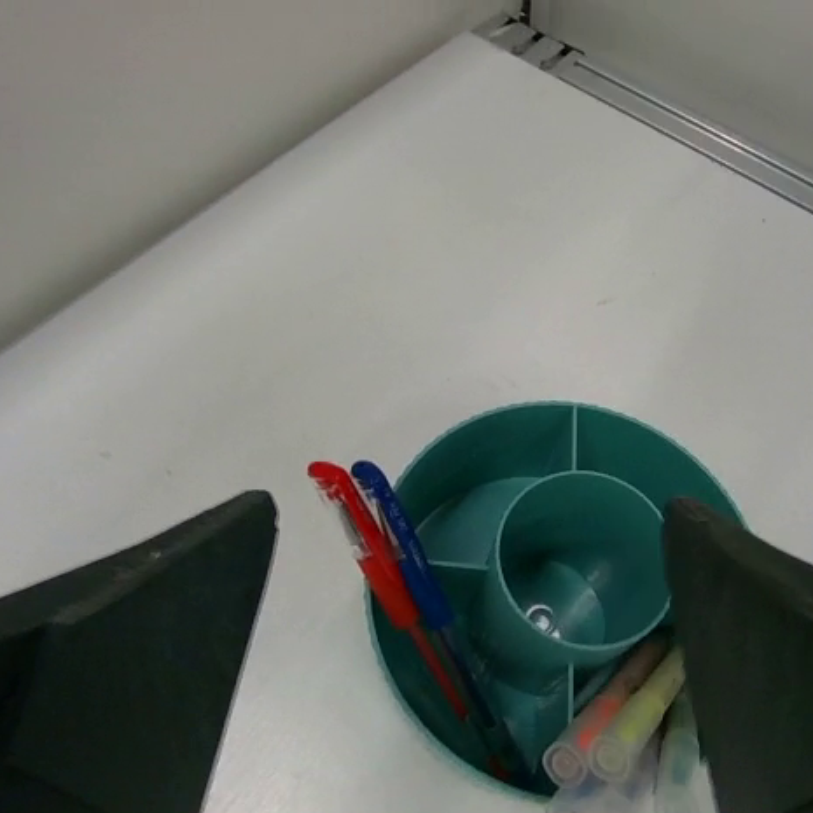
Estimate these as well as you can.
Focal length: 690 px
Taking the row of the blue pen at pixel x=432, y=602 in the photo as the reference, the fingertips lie above it.
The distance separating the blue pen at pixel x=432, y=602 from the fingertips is 9.3cm.
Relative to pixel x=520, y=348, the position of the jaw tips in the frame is lower.
